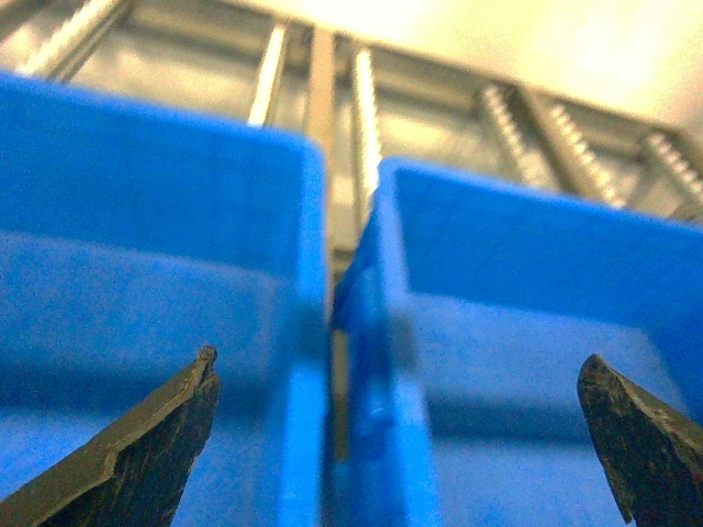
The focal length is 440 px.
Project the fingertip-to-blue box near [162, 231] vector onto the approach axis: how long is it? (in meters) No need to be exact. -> 0.27 m
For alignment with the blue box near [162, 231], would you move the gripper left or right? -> Left
